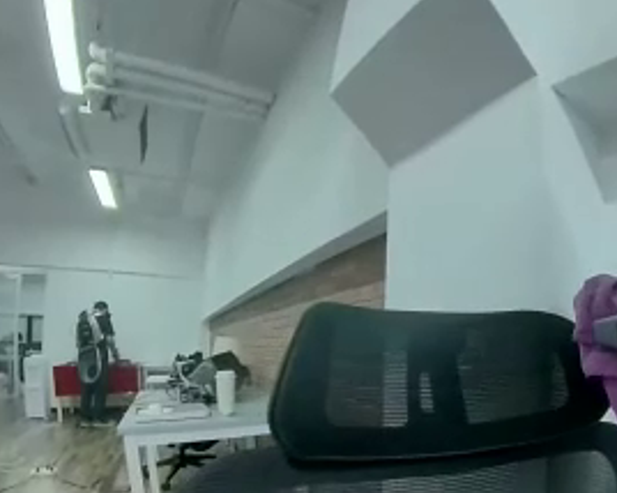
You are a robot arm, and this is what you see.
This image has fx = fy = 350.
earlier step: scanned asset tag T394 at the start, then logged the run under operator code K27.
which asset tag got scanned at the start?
asset tag T394
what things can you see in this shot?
there's a mesh office chair, a desk with some stuff on it, a person standing at the back, ceiling lights and pipes, and something purple at the right edge.
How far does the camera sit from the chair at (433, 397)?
About 0.31 m.
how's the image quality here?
it's a bit soft and low-res, with a slightly greenish, washed-out look.
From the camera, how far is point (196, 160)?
4.17 m, roughly.
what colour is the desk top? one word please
white
